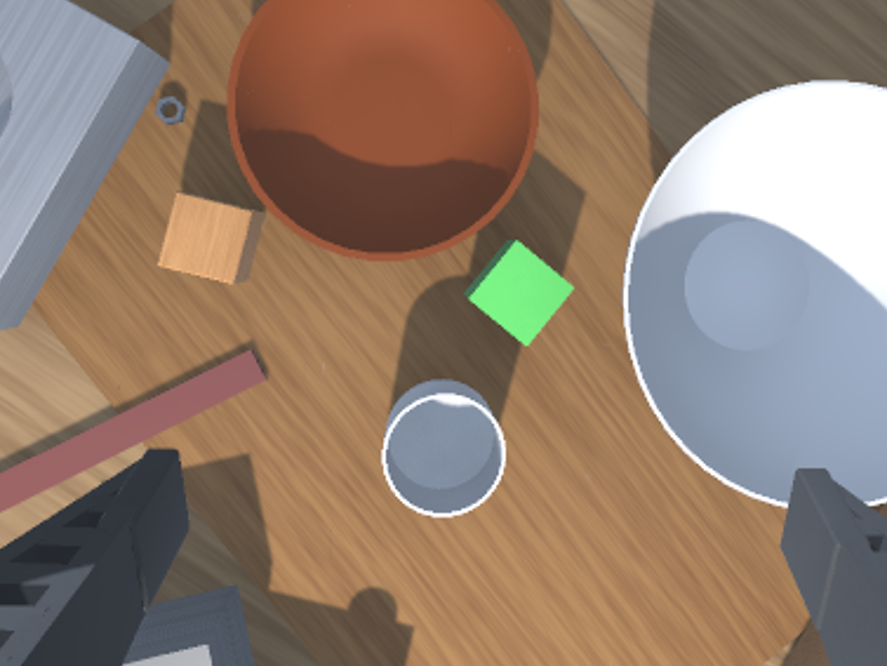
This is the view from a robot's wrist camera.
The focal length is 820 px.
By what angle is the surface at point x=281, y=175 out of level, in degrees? 52 degrees.
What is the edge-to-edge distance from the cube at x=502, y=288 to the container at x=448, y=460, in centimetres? 2.7 centimeters.
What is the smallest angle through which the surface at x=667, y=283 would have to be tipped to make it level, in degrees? 50 degrees.
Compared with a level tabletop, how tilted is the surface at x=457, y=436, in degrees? 0 degrees.
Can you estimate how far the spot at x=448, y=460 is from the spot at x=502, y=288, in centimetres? 7.7 centimeters.
